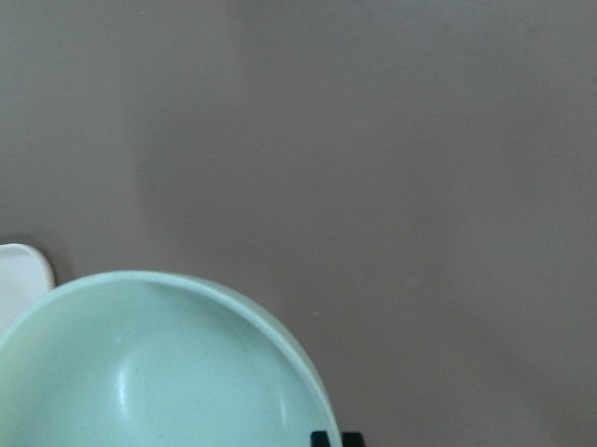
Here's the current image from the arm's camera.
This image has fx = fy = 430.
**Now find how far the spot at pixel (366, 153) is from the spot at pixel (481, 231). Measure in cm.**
9.7 cm

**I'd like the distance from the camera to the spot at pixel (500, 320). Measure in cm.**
29.7 cm

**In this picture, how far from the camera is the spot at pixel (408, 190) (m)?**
0.308 m

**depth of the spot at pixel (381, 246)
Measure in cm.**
31.6 cm

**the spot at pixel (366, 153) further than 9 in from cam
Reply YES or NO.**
YES

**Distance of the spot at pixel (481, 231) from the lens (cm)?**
29.7 cm

